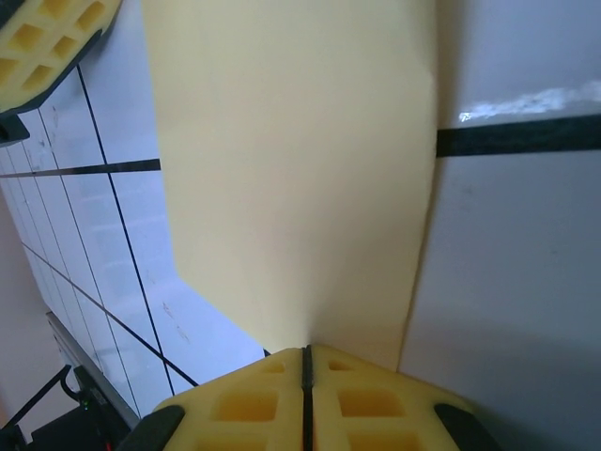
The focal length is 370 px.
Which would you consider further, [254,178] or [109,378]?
[109,378]

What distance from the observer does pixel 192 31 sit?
9.0 centimetres

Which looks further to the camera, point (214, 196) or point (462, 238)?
point (214, 196)

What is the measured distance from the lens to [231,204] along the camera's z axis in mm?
101

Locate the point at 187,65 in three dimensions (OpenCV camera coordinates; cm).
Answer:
(-2.9, -4.3, 9.6)

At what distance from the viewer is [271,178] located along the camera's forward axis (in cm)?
8.5

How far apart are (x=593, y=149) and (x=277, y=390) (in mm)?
61

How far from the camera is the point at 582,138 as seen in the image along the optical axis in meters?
0.043

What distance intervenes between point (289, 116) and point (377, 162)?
0.88 inches

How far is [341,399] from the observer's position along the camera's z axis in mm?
69

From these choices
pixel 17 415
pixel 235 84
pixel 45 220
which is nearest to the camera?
pixel 235 84

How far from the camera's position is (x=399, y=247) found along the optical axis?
0.215 feet

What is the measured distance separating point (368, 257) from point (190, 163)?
0.066 meters

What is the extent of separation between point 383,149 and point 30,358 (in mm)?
749

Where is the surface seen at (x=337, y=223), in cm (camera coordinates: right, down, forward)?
(0.8, -0.1, 7.5)

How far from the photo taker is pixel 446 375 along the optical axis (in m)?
0.067

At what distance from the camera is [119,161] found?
0.502ft
